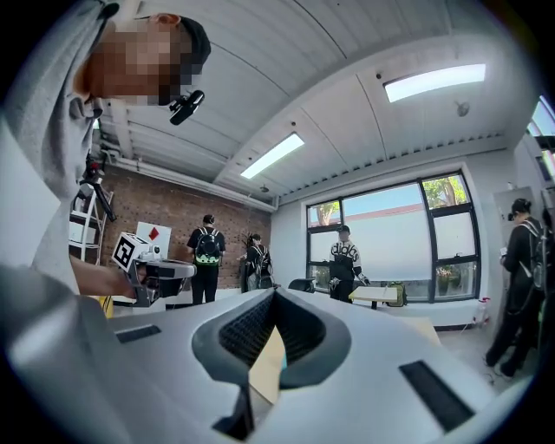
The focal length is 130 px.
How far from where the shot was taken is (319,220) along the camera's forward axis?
321.1 cm

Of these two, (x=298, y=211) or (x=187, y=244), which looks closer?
(x=187, y=244)

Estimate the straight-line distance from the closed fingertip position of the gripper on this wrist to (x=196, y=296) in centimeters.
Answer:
211.7

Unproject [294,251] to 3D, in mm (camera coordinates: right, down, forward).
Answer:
(447, 661, 3290)

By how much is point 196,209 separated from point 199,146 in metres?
1.315

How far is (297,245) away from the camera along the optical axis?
323.1 centimetres

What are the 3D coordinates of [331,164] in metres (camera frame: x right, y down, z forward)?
(1.037, -1.154, 2.244)

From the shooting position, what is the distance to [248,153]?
2076 millimetres

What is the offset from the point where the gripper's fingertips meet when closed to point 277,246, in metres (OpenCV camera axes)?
(0.036, 0.565, 3.612)

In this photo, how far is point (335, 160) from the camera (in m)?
2.132

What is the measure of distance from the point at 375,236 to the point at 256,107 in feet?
9.535

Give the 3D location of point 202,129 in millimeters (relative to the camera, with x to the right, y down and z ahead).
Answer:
(-1079, -1388, 1500)

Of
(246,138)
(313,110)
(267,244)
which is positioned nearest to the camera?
(313,110)

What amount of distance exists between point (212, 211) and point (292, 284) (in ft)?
8.283

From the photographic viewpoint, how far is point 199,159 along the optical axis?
6.897 ft

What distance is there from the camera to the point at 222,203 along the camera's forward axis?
3029 mm

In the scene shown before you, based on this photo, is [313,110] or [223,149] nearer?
[313,110]

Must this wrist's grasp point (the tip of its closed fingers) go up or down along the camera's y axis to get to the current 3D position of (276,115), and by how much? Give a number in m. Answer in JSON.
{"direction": "up", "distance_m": 1.265}

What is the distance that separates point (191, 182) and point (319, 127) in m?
2.426

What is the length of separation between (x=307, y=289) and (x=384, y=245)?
2019 millimetres

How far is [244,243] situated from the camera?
330.1cm

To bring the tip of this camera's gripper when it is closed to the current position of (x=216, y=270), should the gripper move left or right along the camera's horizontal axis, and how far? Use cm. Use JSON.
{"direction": "left", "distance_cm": 88.0}

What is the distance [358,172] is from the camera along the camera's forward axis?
223.7 cm

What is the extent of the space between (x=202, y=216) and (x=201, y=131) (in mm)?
1729

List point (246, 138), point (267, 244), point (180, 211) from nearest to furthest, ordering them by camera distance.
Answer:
point (246, 138) < point (180, 211) < point (267, 244)

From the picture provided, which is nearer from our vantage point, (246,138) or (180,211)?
(246,138)

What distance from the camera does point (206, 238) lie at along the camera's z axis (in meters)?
1.689
